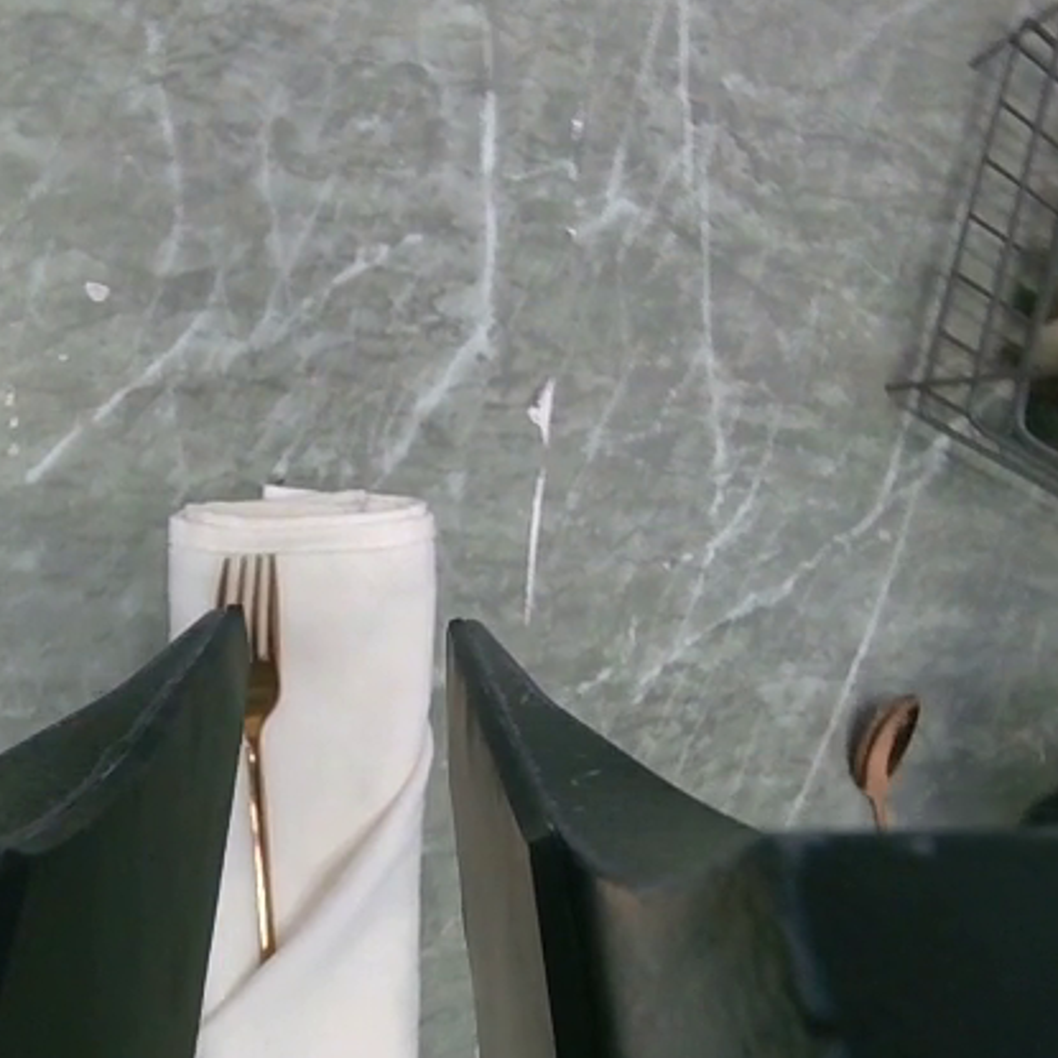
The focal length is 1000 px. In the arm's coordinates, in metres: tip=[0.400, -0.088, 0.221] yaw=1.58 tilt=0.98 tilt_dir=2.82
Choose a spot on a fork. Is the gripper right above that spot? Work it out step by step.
Fork: pixel (248, 579)
Where the gripper would land: (105, 580)
Offset right in the image ≈ 0.042 m
Offset up in the image ≈ 0.001 m
Image right, in the arm's axes = (cos(yaw), sin(yaw)) = (cos(1.58), sin(1.58)) = (-0.009, 1.000)
Image up, in the arm's axes = (-sin(yaw), cos(yaw)) = (-1.000, -0.009)
Move = offset right · image right + offset up · image up = 0.042 · (-0.009, 1.000) + 0.001 · (-1.000, -0.009) = (-0.001, 0.042) m
New position = tip + move = (0.400, -0.088) + (-0.001, 0.042) = (0.399, -0.046) m
Distance to move = √((-0.001)² + 0.042²) = 0.042 m
Lined up (within 0.02 m)? 0.042 ≥ 0.02, so no
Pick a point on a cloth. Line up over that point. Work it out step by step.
Cloth: pixel (304, 1031)
Where the gripper would land: (105, 580)
Offset right in the image ≈ 0.065 m
Offset up in the image ≈ -0.153 m
Image right, in the arm's axes = (cos(yaw), sin(yaw)) = (cos(1.58), sin(1.58)) = (-0.009, 1.000)
Image up, in the arm's axes = (-sin(yaw), cos(yaw)) = (-1.000, -0.009)
Move = offset right · image right + offset up · image up = 0.065 · (-0.009, 1.000) + (-0.153) · (-1.000, -0.009) = (0.152, 0.066) m
New position = tip + move = (0.400, -0.088) + (0.152, 0.066) = (0.552, -0.022) m
Distance to move = √(0.152² + 0.066²) = 0.166 m
Lined up to begin with (within 0.02 m)? 0.166 ≥ 0.02, so no
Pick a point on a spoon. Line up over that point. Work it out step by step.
Spoon: pixel (888, 727)
Where the gripper would land: (105, 580)
Offset right in the image ≈ 0.365 m
Offset up in the image ≈ -0.073 m
Image right, in the arm's axes = (cos(yaw), sin(yaw)) = (cos(1.58), sin(1.58)) = (-0.009, 1.000)
Image up, in the arm's axes = (-sin(yaw), cos(yaw)) = (-1.000, -0.009)
Move = offset right · image right + offset up · image up = 0.365 · (-0.009, 1.000) + (-0.073) · (-1.000, -0.009) = (0.070, 0.366) m
New position = tip + move = (0.400, -0.088) + (0.070, 0.366) = (0.470, 0.278) m
Distance to move = √(0.070² + 0.366²) = 0.373 m
Lined up to begin with (within 0.02 m)? 0.373 ≥ 0.02, so no
